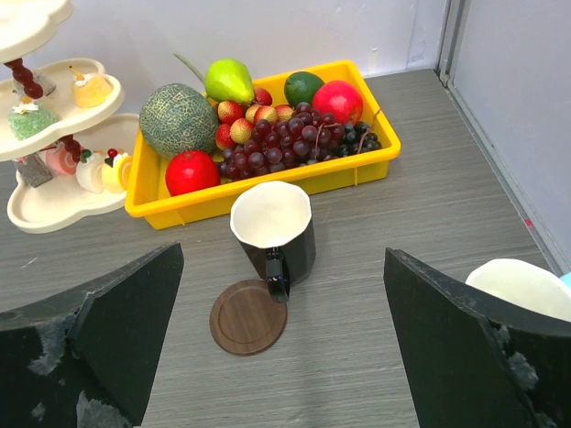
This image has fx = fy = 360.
**Question:** Give me the range from the camera to the white mug at (524, 286).
**Answer:** About 0.287 m

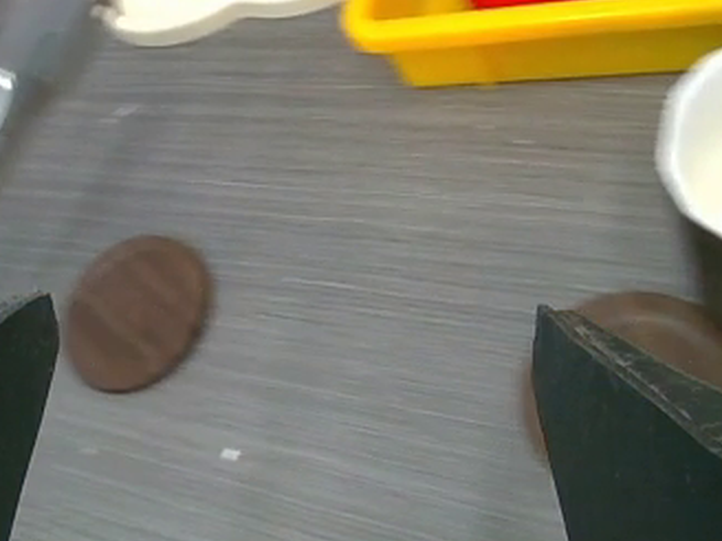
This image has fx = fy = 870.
**Question:** Give me the range from the camera to point (150, 221).
**Answer:** About 0.484 m

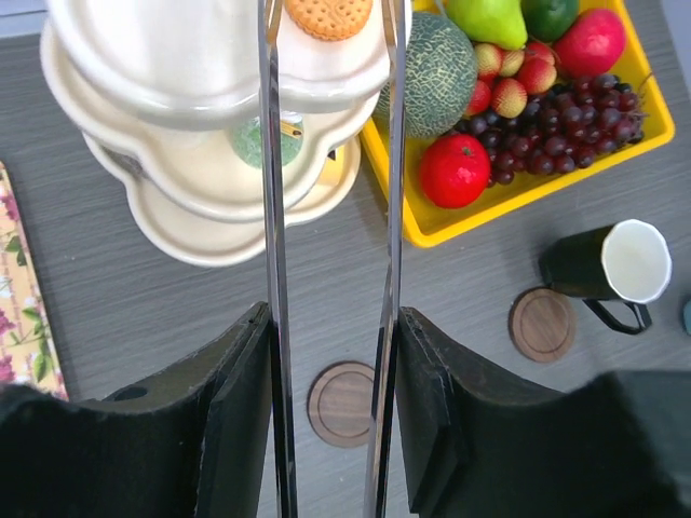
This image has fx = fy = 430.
**Question:** Give me the range from the camera to point (24, 145).
**Answer:** About 0.409 m

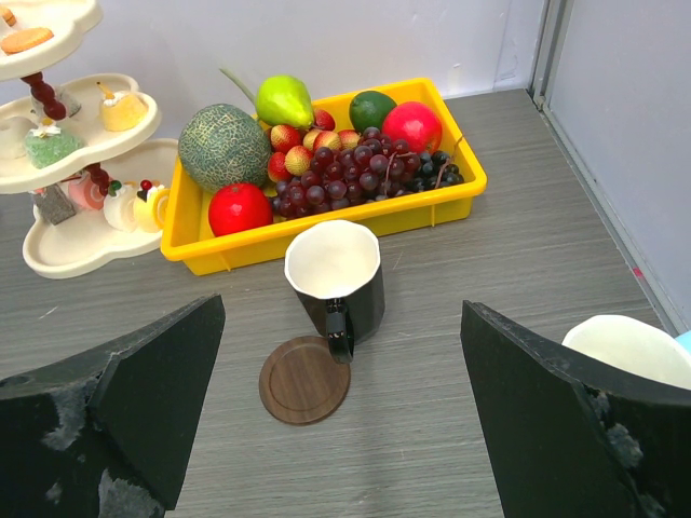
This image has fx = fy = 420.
**Question:** Give me the range from the camera to point (28, 476).
**Answer:** About 0.063 m

